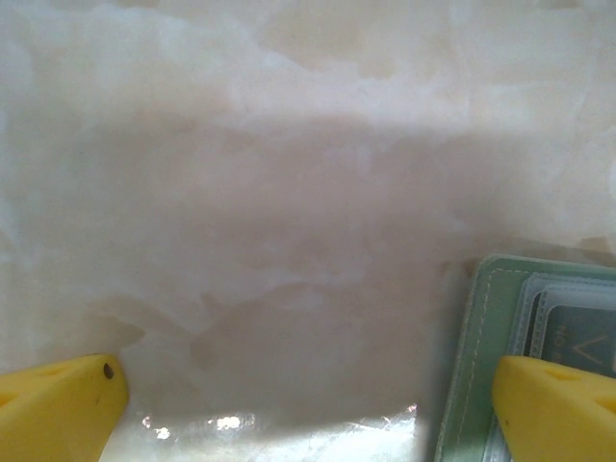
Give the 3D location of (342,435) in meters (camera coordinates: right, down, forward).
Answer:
(0.011, 0.055, 0.102)

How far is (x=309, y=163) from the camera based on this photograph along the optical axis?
0.096 metres

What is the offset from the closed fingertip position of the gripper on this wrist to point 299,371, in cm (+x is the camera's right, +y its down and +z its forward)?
(-0.1, 0.2, 0.6)

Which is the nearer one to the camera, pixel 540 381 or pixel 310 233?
pixel 540 381

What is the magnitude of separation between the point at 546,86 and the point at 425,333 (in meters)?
0.076

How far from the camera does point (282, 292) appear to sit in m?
0.097

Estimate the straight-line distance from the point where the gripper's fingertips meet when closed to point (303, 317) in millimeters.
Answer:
14

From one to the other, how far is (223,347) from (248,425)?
2.2cm

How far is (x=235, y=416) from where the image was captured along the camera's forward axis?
0.321 ft

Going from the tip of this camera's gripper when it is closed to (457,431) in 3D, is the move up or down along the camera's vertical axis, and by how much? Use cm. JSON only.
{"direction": "down", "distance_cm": 1.7}

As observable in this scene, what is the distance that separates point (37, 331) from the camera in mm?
89

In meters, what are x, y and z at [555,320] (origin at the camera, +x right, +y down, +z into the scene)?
(0.066, 0.022, 0.097)

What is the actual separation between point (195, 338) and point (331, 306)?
35mm

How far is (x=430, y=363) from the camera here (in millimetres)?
105

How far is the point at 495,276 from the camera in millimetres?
94

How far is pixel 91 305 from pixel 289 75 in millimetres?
74

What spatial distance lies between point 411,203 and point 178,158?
6.0cm

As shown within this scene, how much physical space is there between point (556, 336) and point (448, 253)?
0.113 ft

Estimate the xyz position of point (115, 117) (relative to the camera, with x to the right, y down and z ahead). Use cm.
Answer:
(-4.4, -2.7, 8.8)

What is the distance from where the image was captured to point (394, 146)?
98mm

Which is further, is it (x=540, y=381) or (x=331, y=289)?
(x=331, y=289)

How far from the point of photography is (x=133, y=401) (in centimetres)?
9.4

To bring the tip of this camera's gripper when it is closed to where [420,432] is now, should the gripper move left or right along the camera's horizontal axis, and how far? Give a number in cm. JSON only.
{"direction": "right", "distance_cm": 3.3}

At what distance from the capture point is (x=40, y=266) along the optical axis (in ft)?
0.290
